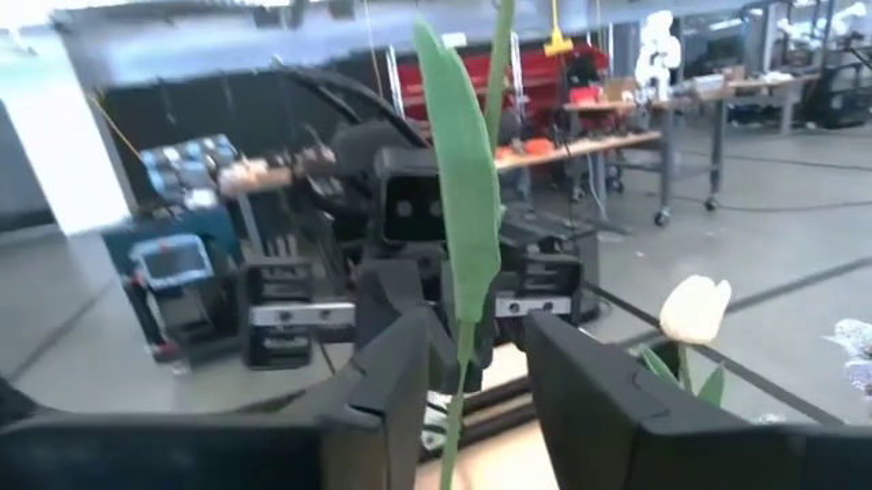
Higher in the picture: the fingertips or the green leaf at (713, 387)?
The fingertips
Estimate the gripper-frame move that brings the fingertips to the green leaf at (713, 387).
16.7 cm right, 12.8 cm down and 13.8 cm forward
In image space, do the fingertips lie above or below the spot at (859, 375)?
Above
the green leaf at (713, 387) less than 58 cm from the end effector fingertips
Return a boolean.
True
